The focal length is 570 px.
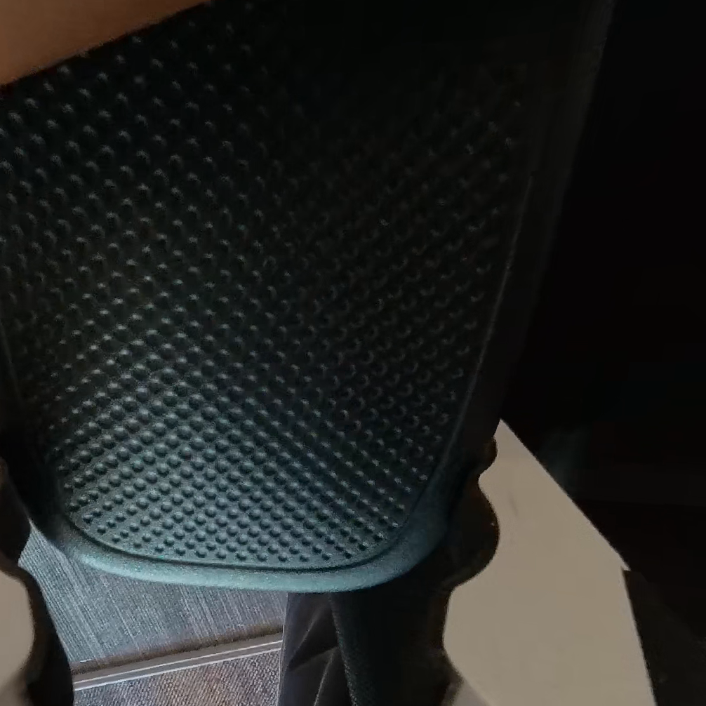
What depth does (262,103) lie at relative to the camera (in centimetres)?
8.9

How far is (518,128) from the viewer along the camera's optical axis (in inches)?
3.75

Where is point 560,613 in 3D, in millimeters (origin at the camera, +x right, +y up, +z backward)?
(28, -37, -80)

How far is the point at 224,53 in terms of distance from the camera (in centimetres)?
8.6

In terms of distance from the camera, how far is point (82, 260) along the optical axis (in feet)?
0.302

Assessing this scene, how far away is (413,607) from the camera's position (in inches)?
8.13

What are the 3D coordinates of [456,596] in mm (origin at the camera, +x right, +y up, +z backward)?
(14, -36, -80)

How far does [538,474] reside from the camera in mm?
113

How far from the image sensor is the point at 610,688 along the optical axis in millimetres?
69

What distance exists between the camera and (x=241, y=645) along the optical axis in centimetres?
93.0

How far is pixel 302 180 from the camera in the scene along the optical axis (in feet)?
0.307

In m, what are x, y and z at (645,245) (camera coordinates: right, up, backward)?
(0.138, 0.046, -0.331)
